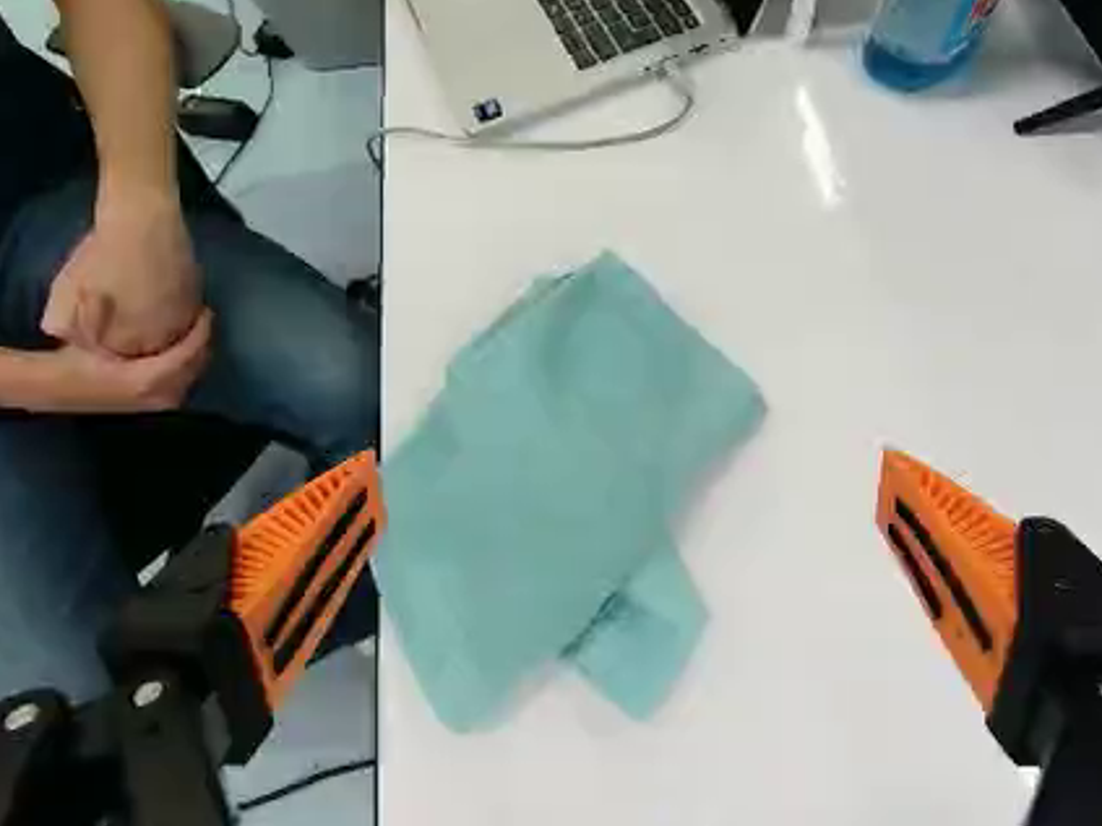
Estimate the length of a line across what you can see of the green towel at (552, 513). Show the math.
True span ≈ 24.3 cm
Edges: (496, 715), (623, 264)
Apparent span = √((623 − 496)² + (715 − 264)²) = 469 px
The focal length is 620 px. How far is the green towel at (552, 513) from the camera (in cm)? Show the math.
Distance = focal length × true span / apparent span = 620 × 24.3 / 469 = 32.1 cm
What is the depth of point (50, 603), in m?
0.48
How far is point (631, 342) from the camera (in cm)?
35.9
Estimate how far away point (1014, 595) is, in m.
0.12
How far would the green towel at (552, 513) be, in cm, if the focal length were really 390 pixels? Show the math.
Distance = focal length × true span / apparent span = 390 × 24.3 / 469 = 20.2 cm
